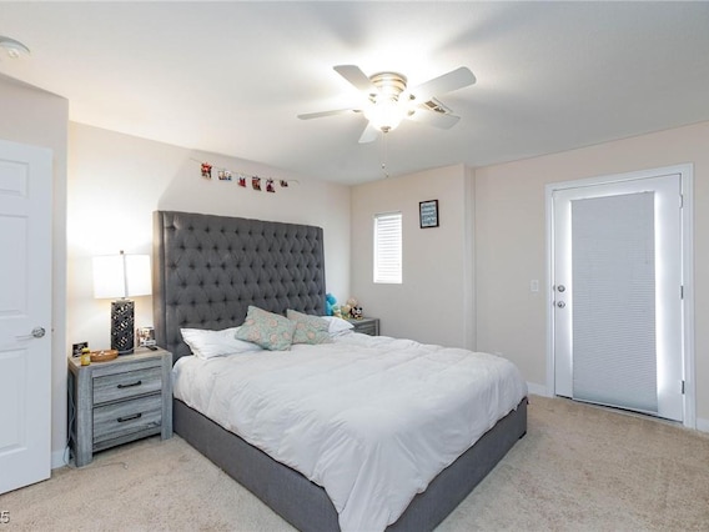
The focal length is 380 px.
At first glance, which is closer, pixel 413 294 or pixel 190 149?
pixel 190 149

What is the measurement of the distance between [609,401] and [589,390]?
0.17 m

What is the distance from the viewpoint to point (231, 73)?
2165 millimetres

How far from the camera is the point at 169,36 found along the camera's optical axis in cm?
181

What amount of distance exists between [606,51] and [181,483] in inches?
135

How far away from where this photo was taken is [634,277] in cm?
341

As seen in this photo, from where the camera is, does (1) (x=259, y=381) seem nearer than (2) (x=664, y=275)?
Yes

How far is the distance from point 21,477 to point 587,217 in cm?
474

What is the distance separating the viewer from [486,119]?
2938 millimetres

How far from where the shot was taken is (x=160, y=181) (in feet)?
10.9

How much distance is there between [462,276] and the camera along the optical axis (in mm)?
4142

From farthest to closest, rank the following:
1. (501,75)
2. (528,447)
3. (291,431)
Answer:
(528,447)
(501,75)
(291,431)

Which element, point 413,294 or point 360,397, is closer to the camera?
point 360,397

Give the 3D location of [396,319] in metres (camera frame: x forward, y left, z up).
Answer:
(4.71, -0.51, -0.66)

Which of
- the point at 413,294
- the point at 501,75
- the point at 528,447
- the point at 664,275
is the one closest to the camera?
the point at 501,75

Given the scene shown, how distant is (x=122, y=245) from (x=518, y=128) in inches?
134

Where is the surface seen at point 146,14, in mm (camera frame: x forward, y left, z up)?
(1647, 931, 1125)

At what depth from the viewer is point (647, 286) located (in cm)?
336

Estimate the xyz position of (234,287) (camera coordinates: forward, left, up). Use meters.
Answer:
(3.56, 1.16, -0.21)

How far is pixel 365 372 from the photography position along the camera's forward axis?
96.8 inches

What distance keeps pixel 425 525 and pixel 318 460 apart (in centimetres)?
60

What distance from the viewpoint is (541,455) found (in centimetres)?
268

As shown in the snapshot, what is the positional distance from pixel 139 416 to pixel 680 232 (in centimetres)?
449
